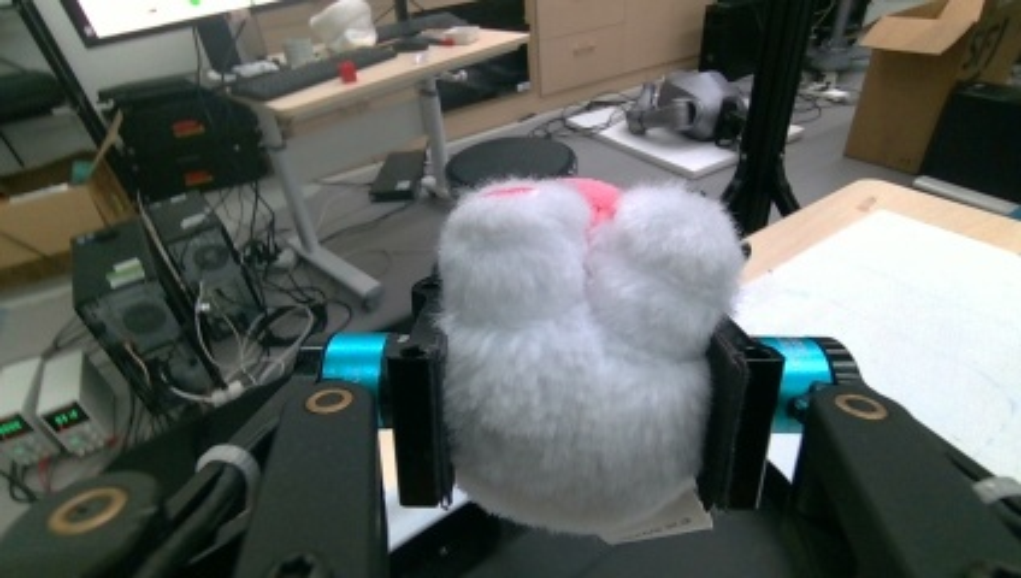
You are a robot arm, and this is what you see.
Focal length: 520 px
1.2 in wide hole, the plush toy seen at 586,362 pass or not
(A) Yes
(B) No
(B)
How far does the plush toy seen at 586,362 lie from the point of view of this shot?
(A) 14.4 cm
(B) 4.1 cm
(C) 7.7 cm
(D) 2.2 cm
(C)
